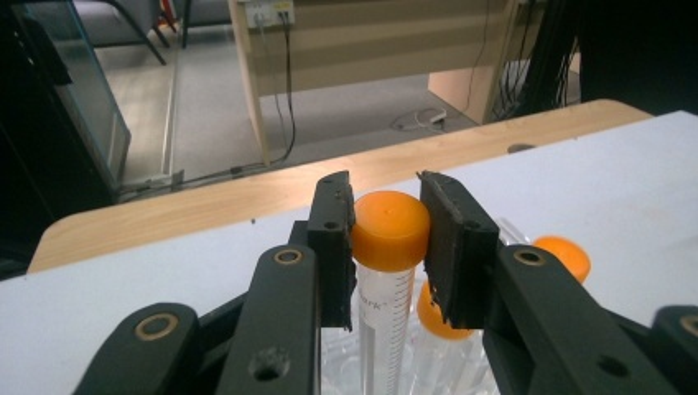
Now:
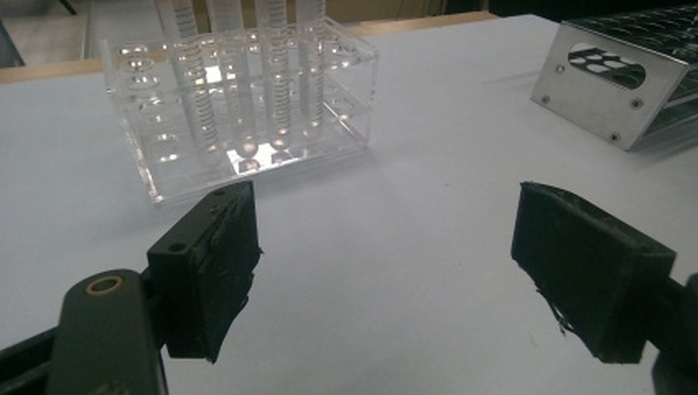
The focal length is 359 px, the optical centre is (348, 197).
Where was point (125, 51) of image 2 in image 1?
hidden
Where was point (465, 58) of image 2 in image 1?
[626, 196]
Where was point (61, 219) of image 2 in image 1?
out of view
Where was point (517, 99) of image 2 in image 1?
out of view
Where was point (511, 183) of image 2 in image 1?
out of view
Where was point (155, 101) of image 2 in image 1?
out of view
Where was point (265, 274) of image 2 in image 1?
out of view
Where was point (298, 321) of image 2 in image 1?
out of view
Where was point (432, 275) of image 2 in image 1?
out of view
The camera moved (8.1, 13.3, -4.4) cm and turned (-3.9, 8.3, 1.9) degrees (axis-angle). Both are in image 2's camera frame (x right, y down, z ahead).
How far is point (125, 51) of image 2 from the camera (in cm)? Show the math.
Match in image 1: hidden, so can't triangulate
Depth ≈ 21.1 cm
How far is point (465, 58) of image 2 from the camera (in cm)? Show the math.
Match in image 1: (626, 196)
Lens distortion: small
With the camera's turn undone = (626, 196) rotated by (3.9, -8.3, -1.9) degrees = (551, 165)
Disparity in y = 165 − 58 = 107 px
Pixels from centre = 165 − 197 = -32 px
Depth = (focal length × move down − pixels from centre × move ahead) / disparity = (359 × 13.3 − (-32) × (-4.4)) / 107 = (4774.7 − 140.8) / 107 = 4633.9 / 107 = 43.3 cm
